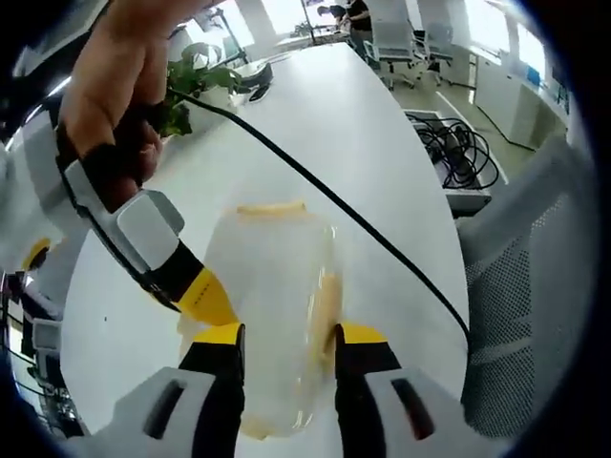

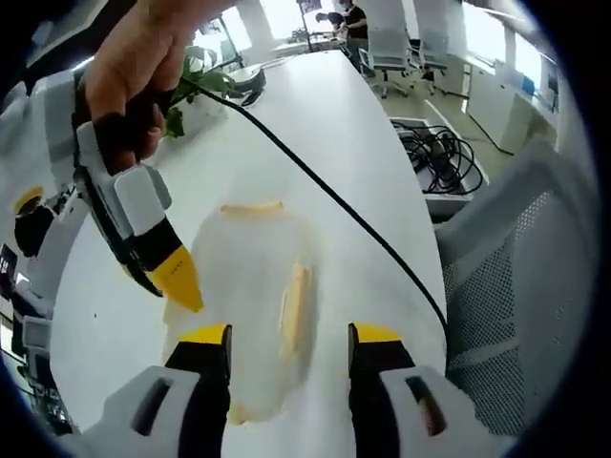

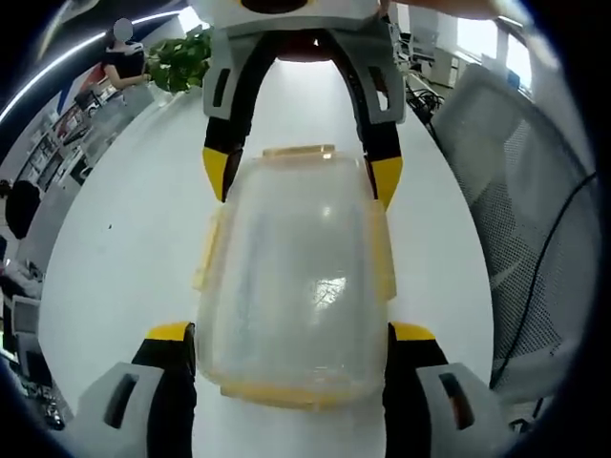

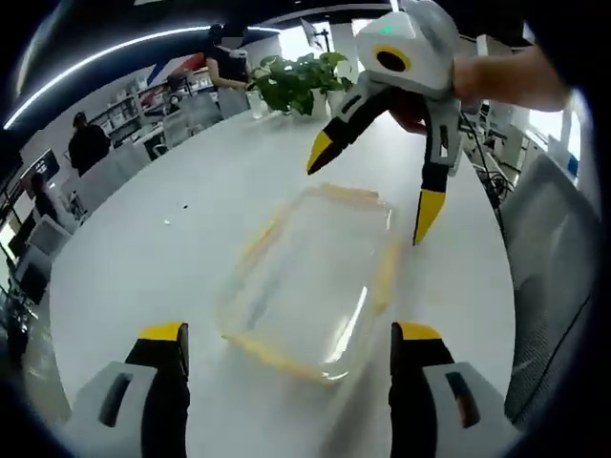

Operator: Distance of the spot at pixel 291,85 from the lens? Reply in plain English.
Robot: Somewhere near 21.0 inches.
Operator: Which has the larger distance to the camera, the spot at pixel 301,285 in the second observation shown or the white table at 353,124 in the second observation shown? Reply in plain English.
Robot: The white table at 353,124 in the second observation shown, by depth.
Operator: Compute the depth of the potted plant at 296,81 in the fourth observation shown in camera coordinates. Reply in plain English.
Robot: Roughly 20.3 inches from the viewpoint.
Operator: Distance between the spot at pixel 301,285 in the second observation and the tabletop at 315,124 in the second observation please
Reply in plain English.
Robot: Straight line: 12.8 inches.
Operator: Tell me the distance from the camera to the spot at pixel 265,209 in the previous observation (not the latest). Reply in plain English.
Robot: Somewhere near 7.3 inches.
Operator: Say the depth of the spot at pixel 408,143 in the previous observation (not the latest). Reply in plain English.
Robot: Estimated at 9.9 inches.
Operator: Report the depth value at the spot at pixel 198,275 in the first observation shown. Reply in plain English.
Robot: It's 3.6 inches away.
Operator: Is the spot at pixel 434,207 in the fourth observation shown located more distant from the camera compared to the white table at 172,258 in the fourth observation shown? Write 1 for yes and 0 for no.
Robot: 0
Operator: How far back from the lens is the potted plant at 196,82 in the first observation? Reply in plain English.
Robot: About 14.5 inches.
